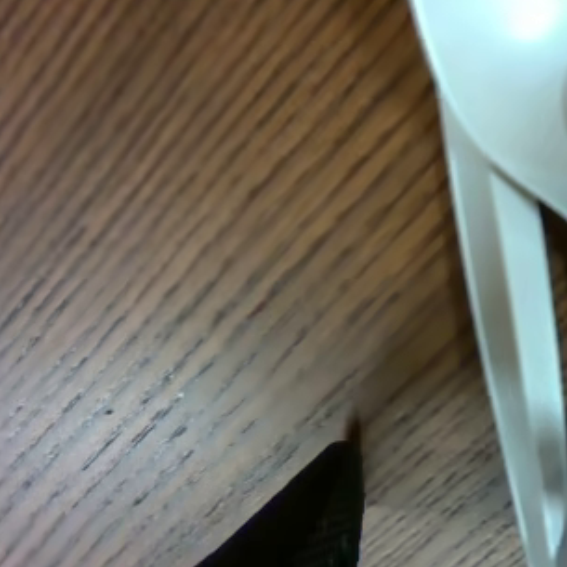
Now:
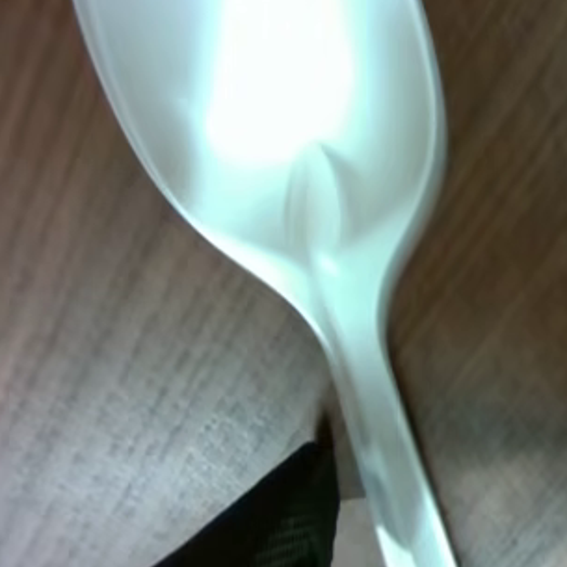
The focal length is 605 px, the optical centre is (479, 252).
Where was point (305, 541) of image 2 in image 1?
on the gripper
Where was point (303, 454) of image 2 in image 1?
on the gripper
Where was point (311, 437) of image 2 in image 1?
on the gripper
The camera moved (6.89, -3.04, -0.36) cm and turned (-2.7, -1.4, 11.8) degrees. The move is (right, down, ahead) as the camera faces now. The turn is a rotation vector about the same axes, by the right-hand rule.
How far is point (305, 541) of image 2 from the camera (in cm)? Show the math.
Same point in image 1: it moves with the camera, so can't triangulate
Depth by eye ≈ 7.9 cm
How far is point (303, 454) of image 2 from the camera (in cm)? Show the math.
Same point in image 1: it moves with the camera, so can't triangulate
Depth by eye ≈ 8.6 cm
